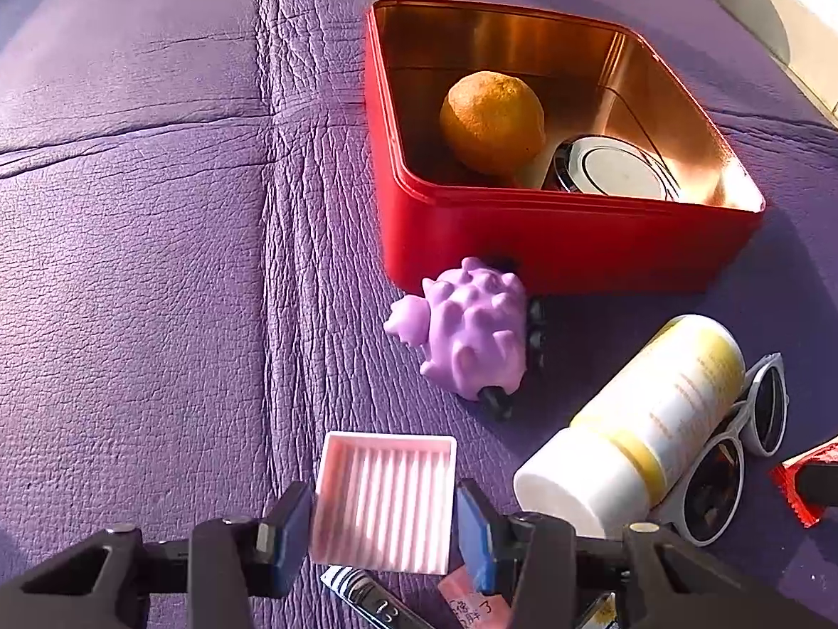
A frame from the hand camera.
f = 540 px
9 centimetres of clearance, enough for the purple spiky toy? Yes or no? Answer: yes
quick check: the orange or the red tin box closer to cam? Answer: the orange
